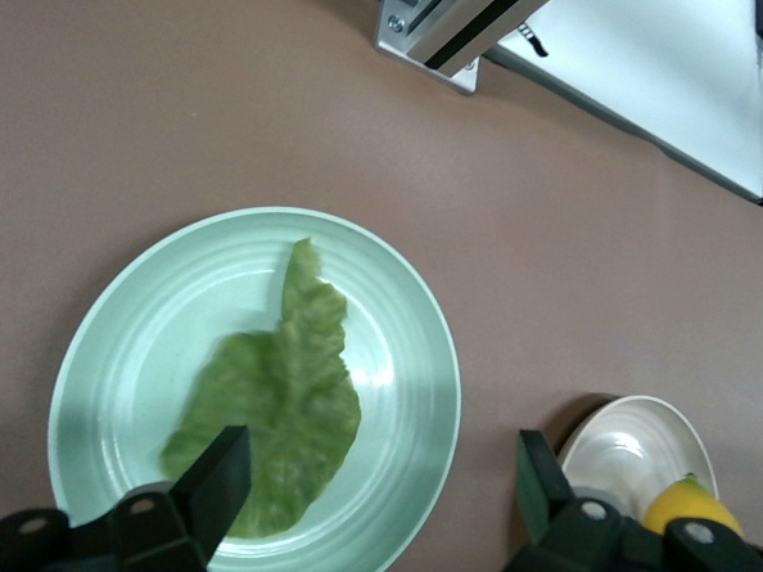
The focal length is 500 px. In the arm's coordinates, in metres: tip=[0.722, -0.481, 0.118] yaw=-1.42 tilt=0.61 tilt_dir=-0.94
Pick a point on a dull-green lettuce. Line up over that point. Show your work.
Dull-green lettuce: at (278, 399)
Where the gripper would land: (287, 424)
Error right in the image ≈ -0.006 m
Error up in the image ≈ 0.013 m
Image right, in the arm's axes = (cos(yaw), sin(yaw)) = (cos(-1.42), sin(-1.42)) = (0.150, -0.989)
Image up, in the arm's axes = (-sin(yaw), cos(yaw)) = (0.989, 0.150)
Move = error right × image right + error up × image up = -0.006 × (0.150, -0.989) + 0.013 × (0.989, 0.150) = (0.012, 0.008) m
New position = tip + move = (0.722, -0.481) + (0.012, 0.008) = (0.734, -0.473) m
Distance to move = √(0.012² + 0.008²) = 0.014 m
Lined up before moving (within 0.02 m)? 0.014 < 0.02, so yes
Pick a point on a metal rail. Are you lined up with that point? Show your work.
Metal rail: at (475, 8)
Where the gripper would land: (287, 424)
Error right in the image ≈ 0.082 m
Error up in the image ≈ 0.226 m
Image right, in the arm's axes = (cos(yaw), sin(yaw)) = (cos(-1.42), sin(-1.42)) = (0.150, -0.989)
Image up, in the arm's axes = (-sin(yaw), cos(yaw)) = (0.989, 0.150)
Move = error right × image right + error up × image up = 0.082 × (0.150, -0.989) + 0.226 × (0.989, 0.150) = (0.236, -0.047) m
New position = tip + move = (0.722, -0.481) + (0.236, -0.047) = (0.958, -0.528) m
Distance to move = √(0.236² + (-0.047)²) = 0.241 m
Lined up (within 0.02 m)? 0.241 ≥ 0.02, so no
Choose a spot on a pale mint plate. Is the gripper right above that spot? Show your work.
Pale mint plate: at (411, 328)
Where the gripper would land: (287, 424)
Error right in the image ≈ 0.071 m
Error up in the image ≈ 0.050 m
Image right, in the arm's axes = (cos(yaw), sin(yaw)) = (cos(-1.42), sin(-1.42)) = (0.150, -0.989)
Image up, in the arm's axes = (-sin(yaw), cos(yaw)) = (0.989, 0.150)
Move = error right × image right + error up × image up = 0.071 × (0.150, -0.989) + 0.050 × (0.989, 0.150) = (0.060, -0.063) m
New position = tip + move = (0.722, -0.481) + (0.060, -0.063) = (0.782, -0.544) m
Distance to move = √(0.060² + (-0.063)²) = 0.087 m
Lined up (within 0.02 m)? 0.087 ≥ 0.02, so no
